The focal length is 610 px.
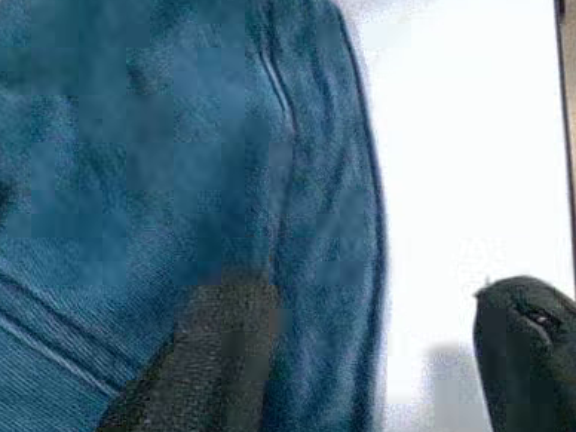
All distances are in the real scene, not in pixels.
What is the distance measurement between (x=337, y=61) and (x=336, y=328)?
92mm

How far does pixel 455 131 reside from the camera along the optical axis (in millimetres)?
173

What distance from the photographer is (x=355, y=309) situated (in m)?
0.142

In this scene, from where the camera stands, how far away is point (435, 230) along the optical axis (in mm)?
154

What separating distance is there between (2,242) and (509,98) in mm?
138

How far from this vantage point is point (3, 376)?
11.7 cm

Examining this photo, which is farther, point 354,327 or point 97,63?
point 97,63

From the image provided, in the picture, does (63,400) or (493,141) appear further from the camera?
(493,141)

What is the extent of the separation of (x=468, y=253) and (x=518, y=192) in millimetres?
22

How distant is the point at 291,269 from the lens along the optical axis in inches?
5.70

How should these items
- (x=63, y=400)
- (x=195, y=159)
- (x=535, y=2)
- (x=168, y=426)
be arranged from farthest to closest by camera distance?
(x=535, y=2), (x=195, y=159), (x=63, y=400), (x=168, y=426)

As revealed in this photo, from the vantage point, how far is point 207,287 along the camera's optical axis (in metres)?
0.092

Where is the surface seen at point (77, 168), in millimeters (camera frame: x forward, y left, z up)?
(160, 54, 12)

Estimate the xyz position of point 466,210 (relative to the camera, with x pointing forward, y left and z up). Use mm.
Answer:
(155, -47, 1)

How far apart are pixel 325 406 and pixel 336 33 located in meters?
0.124

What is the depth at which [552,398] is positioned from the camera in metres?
0.067

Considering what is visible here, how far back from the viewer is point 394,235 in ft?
0.520

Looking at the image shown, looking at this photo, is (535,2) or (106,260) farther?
(535,2)

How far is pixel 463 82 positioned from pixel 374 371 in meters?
0.097

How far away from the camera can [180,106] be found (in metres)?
0.165

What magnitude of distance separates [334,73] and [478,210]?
64 millimetres

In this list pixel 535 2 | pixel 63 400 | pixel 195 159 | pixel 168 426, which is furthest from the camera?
pixel 535 2

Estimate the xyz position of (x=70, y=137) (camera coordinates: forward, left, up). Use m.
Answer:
(0.172, 0.060, 0.021)
